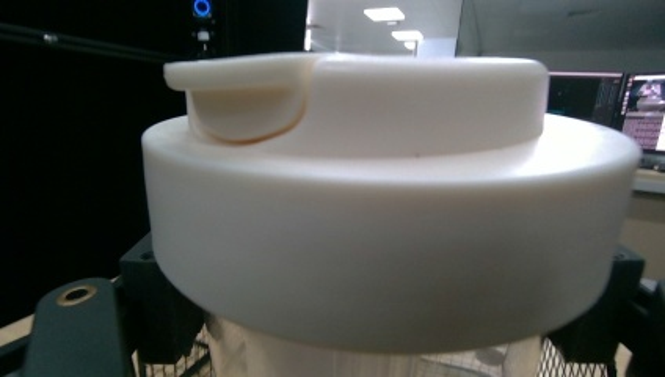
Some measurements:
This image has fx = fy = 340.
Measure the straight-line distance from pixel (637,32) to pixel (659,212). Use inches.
97.0 inches
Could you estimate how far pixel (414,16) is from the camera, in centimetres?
297.5 centimetres
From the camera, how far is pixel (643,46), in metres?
2.855 metres
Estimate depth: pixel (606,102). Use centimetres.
165.1 centimetres
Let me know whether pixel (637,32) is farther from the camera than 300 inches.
no
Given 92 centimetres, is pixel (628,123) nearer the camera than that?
no
